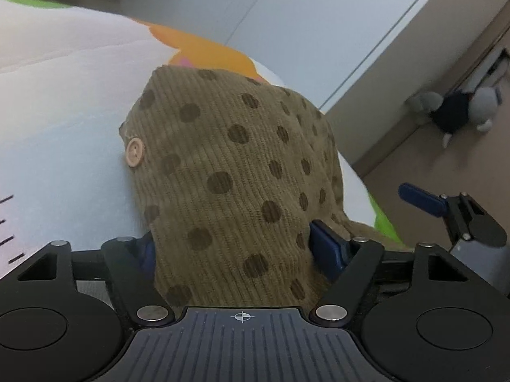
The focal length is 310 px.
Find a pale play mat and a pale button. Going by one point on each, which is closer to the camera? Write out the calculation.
Pale play mat: pixel (37, 111), depth ≈ 15.5 cm
Pale button: pixel (135, 151), depth ≈ 13.2 cm
Comparison: 13.2 < 15.5
Closer to the camera: pale button
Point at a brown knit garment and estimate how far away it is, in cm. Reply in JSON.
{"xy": [228, 176], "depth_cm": 12.4}
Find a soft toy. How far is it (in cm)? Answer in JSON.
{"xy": [455, 111], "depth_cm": 79.7}
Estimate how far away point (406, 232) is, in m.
0.978
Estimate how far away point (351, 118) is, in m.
0.738
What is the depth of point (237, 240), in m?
0.113
